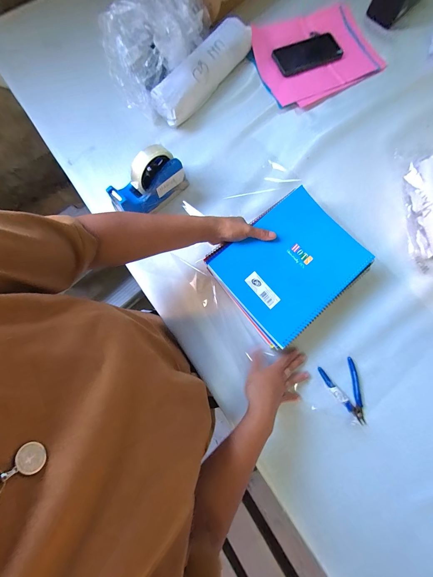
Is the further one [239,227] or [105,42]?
[105,42]

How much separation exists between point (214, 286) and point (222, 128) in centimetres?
38.0

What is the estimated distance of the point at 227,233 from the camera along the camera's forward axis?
0.421 m

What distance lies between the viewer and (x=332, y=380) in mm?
459

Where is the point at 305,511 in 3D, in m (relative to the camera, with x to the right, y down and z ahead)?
(0.160, 0.399, 0.428)

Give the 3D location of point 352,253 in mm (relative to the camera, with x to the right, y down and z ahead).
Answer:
(257, -66, 452)

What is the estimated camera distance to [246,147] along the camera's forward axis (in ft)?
1.841

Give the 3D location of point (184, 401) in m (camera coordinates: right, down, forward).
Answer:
(-0.037, 0.132, 0.279)

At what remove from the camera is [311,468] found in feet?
1.424

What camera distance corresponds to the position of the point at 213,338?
0.483 m

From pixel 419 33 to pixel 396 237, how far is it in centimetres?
59.0

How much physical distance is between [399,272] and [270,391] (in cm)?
37.6

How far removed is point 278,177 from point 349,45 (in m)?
0.431

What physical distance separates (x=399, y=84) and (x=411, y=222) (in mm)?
381

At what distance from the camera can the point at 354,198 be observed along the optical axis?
0.547 meters

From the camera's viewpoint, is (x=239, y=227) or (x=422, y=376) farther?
(x=422, y=376)

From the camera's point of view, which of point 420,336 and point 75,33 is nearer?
point 420,336

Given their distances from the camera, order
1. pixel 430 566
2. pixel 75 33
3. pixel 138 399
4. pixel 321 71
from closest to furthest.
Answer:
pixel 138 399 < pixel 430 566 < pixel 321 71 < pixel 75 33

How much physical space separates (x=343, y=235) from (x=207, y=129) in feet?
1.302

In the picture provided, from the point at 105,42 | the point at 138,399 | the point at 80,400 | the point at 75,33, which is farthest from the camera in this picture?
the point at 75,33

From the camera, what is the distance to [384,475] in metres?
0.431

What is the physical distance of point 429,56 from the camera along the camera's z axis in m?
0.613

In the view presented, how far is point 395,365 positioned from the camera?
0.479 m
